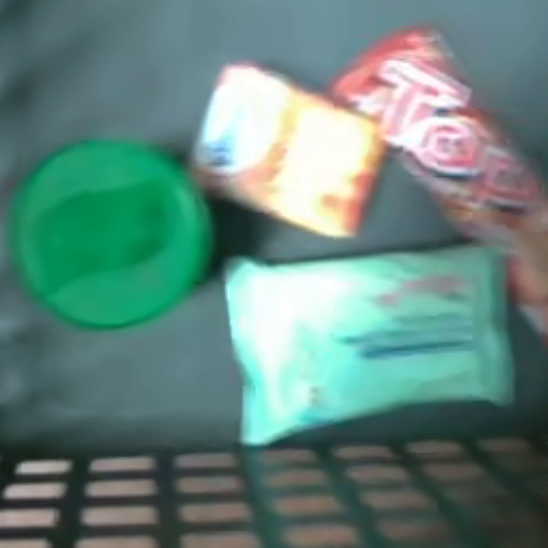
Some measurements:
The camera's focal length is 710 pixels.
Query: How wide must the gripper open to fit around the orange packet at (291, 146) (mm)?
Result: 55 millimetres
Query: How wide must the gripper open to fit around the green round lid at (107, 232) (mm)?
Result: 67 millimetres
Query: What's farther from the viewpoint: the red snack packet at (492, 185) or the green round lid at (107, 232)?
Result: the red snack packet
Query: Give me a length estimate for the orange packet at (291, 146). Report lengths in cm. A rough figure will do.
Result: 8 centimetres
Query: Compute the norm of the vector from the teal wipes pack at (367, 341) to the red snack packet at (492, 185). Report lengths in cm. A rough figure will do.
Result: 9 centimetres
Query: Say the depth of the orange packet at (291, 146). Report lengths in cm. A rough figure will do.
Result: 30 centimetres
